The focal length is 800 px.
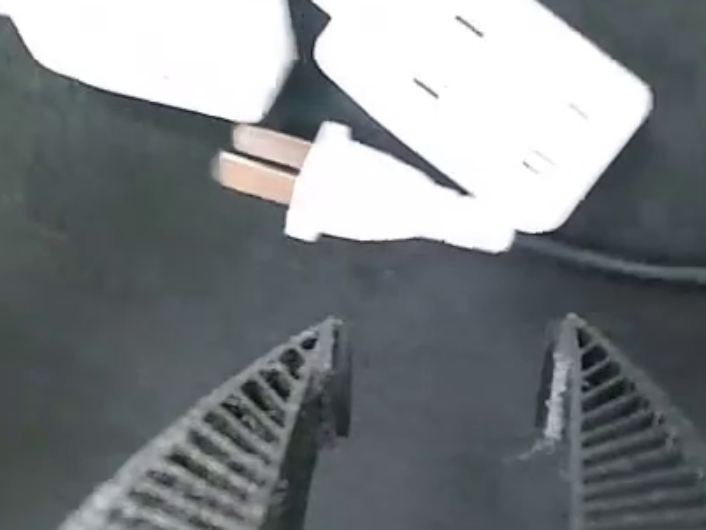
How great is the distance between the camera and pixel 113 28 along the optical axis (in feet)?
0.47

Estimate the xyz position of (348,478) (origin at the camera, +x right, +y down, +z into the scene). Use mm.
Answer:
(-1, 45, 170)

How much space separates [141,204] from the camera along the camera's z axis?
172 millimetres

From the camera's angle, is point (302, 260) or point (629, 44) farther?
point (302, 260)

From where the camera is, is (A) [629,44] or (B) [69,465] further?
(B) [69,465]

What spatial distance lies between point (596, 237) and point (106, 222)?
0.10m

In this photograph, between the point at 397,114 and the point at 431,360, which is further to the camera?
the point at 431,360

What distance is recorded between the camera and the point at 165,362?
176 mm

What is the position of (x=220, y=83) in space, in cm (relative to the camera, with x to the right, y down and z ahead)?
(-2.4, -3.3, 14.4)

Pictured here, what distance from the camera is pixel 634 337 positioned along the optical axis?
15.0cm

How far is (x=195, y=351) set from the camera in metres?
0.17

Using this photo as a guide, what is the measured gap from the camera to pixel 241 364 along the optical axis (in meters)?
0.17

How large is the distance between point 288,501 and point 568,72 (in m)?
0.08

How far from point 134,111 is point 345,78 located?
5.5cm

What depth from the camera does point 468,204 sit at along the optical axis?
141 mm

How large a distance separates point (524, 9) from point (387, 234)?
0.05 meters

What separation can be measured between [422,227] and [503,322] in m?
0.03

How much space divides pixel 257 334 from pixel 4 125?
0.07 m

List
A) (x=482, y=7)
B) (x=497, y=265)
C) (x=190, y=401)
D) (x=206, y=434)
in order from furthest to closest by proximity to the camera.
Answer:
(x=190, y=401) → (x=497, y=265) → (x=482, y=7) → (x=206, y=434)

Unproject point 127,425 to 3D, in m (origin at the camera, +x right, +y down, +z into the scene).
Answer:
(-0.050, 0.035, 0.181)

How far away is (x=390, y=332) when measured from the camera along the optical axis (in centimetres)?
16.2

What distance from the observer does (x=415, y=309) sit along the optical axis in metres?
0.16

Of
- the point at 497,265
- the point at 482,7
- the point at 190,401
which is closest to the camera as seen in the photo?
the point at 482,7
